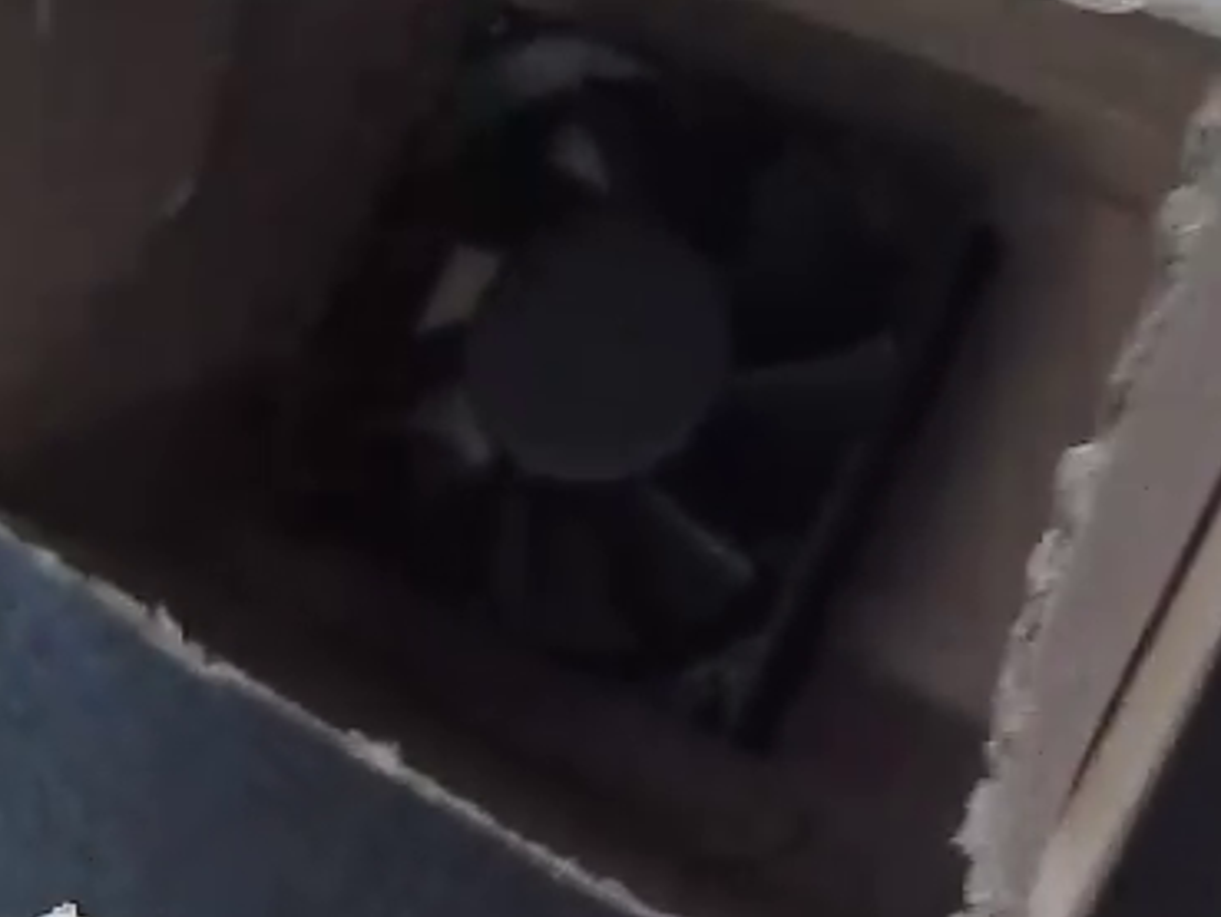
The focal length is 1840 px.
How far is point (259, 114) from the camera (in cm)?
26.3
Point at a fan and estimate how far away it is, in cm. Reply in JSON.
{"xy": [627, 402], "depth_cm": 27.0}
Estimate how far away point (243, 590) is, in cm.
30.0
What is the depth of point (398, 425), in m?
0.309
